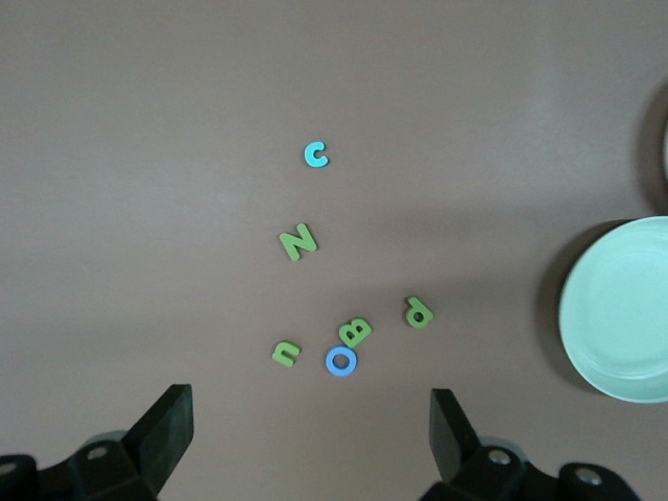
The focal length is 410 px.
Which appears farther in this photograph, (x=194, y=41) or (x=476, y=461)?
(x=194, y=41)

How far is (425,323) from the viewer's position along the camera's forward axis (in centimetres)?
43.3

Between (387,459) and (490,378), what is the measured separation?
0.148m

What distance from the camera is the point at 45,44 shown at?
0.396 m

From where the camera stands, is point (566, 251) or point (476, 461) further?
point (566, 251)

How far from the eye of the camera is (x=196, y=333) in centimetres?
43.5

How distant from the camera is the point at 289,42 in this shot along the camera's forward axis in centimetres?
40.1

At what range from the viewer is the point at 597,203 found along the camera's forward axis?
0.428 m

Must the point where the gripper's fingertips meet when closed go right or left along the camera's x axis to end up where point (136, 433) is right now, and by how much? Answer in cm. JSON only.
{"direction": "left", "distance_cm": 4.8}

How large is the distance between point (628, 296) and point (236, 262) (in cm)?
42.4

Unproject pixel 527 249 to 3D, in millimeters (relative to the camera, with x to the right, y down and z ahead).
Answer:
(204, -5, 432)

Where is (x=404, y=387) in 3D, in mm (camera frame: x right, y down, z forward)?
(74, 147, 448)

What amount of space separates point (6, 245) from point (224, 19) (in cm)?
32.4

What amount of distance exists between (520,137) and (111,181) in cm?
42.5

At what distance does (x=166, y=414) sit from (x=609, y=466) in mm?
537

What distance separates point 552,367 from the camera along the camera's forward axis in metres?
0.449

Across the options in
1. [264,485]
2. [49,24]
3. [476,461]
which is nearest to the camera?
[476,461]

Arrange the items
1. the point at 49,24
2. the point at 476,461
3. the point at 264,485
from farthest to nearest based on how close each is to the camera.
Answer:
the point at 264,485
the point at 49,24
the point at 476,461

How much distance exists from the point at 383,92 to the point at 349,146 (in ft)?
0.211

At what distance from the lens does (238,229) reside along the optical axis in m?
0.422

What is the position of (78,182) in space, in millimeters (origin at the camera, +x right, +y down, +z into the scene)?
(-266, -75, 412)

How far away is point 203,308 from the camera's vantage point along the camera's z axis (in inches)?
16.99

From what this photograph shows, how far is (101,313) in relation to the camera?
1.408ft

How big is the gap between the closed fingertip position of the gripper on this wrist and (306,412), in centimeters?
30.7

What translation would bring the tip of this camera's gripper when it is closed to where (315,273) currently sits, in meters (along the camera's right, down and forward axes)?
(-0.013, -0.042, 0.266)

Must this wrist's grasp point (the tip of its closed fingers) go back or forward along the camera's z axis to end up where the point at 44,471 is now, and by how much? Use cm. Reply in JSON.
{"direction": "back", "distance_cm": 6.0}
